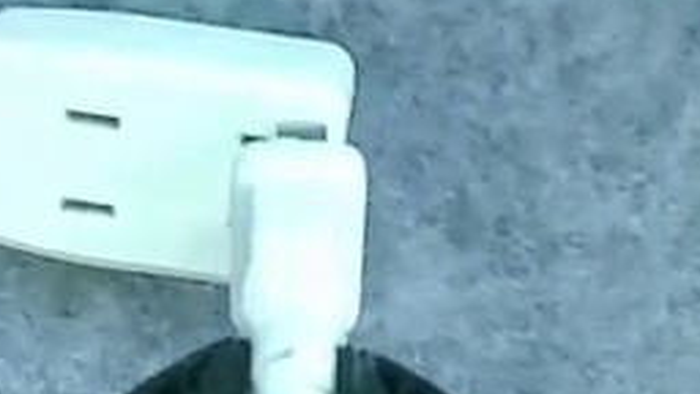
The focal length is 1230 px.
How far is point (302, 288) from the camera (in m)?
0.13
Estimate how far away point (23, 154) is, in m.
0.15
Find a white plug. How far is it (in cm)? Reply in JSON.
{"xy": [299, 247], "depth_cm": 13.0}
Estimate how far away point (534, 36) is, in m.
0.16
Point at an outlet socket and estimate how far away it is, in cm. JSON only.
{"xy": [91, 135], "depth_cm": 15.2}
